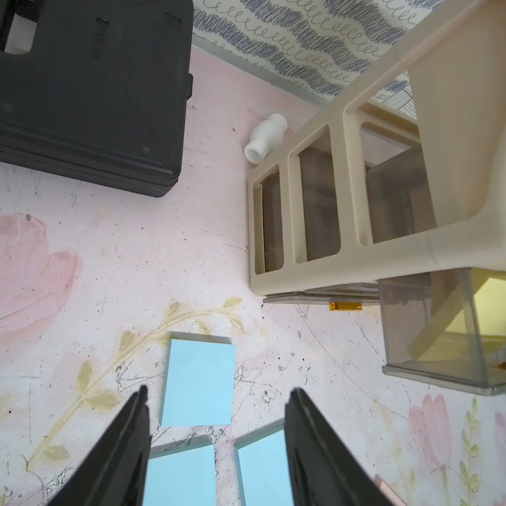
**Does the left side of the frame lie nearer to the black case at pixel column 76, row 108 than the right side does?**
Yes.

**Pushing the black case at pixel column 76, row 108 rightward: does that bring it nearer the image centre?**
Yes.

